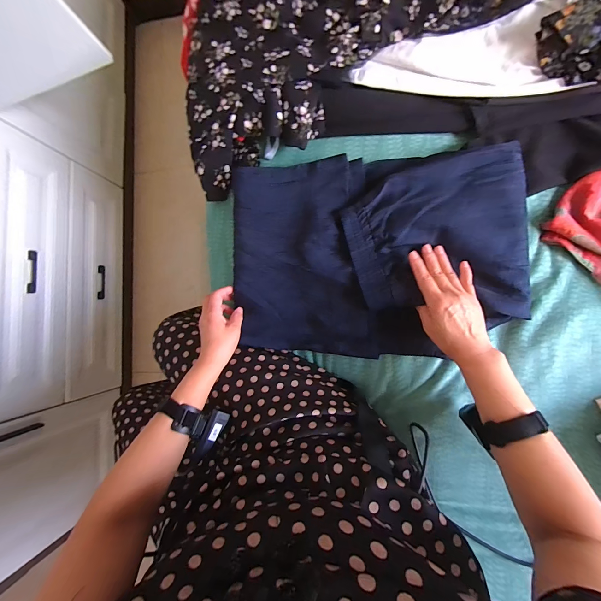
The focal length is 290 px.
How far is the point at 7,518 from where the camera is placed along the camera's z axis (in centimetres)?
69.6

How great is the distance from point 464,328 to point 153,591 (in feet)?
1.324

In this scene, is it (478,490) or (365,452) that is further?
(478,490)

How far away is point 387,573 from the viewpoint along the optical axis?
0.202 m

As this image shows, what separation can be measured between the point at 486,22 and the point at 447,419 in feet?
1.942

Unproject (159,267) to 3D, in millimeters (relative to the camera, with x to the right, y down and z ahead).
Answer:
(-613, -143, 1265)

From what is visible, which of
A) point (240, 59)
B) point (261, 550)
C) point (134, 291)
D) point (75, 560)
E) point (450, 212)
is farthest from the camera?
point (134, 291)

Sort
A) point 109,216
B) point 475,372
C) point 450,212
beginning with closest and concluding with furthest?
point 475,372
point 450,212
point 109,216

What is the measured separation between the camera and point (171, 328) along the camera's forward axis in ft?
1.773

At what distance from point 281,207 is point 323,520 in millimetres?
425

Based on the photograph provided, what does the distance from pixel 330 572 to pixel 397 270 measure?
0.357m

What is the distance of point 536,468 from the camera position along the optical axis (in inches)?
12.37

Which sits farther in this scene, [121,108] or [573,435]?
[121,108]

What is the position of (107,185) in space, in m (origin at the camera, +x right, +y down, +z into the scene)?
(-0.685, -0.406, 1.033)

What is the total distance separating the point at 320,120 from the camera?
48.7 cm

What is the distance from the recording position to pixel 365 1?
1.409ft

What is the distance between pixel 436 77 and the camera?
17.86 inches

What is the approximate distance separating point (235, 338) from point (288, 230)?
199 millimetres

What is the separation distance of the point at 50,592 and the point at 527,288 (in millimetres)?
625

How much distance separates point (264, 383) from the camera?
46.3 cm

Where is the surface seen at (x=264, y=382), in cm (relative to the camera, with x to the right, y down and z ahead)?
(-5.8, 13.0, 46.4)

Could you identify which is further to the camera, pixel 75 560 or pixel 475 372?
pixel 475 372

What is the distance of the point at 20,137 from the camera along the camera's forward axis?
2.513 feet
